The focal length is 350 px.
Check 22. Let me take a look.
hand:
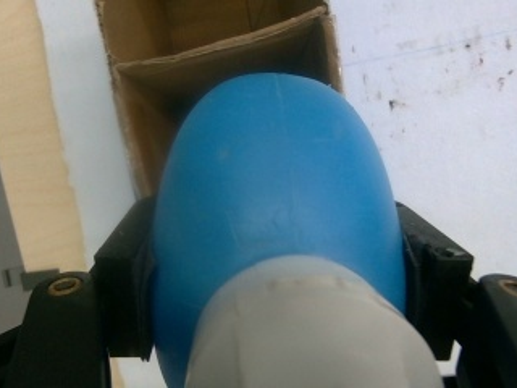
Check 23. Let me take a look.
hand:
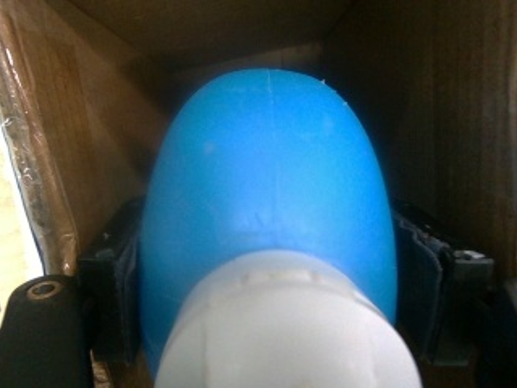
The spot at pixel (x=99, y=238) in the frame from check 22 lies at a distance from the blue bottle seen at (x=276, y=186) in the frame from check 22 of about 12.5 inches.
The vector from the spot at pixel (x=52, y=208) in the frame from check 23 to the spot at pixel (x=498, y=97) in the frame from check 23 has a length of 3.7 inches.
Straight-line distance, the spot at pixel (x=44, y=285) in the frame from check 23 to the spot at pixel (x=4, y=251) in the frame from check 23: 9.7 inches.
